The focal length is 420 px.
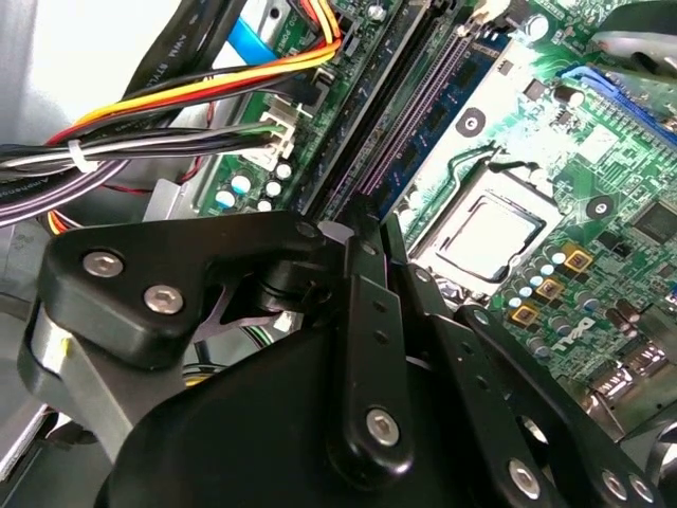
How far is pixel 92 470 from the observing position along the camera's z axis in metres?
0.21

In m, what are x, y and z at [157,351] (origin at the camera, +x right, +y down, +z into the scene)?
(-0.031, 0.017, 0.071)

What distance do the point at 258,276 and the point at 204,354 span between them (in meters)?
0.15

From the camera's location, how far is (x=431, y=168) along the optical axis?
0.573ft

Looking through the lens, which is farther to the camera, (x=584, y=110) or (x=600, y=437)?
(x=584, y=110)

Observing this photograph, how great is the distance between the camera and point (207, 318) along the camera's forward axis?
103 millimetres

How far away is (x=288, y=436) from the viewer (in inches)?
2.57

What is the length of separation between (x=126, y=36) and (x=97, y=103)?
3.1cm

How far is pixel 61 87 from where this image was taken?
0.18 m

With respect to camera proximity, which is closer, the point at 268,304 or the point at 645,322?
the point at 268,304

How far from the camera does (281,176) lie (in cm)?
16.5

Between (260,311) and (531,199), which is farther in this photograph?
(531,199)

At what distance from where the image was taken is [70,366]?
0.07 meters

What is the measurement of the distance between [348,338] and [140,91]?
0.09 m

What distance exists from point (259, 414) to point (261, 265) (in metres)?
0.05

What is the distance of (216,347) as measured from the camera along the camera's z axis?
239mm

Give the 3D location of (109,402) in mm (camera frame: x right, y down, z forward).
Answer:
(-36, 24, 67)

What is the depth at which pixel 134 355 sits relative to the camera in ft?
0.23

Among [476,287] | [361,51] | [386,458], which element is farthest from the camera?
[476,287]

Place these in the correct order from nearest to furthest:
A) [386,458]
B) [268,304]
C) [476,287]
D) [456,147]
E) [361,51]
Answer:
[386,458], [268,304], [361,51], [456,147], [476,287]

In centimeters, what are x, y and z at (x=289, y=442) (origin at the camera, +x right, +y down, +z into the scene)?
(-0.7, 3.0, 6.4)

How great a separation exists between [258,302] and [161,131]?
55 millimetres

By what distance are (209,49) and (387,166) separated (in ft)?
0.26
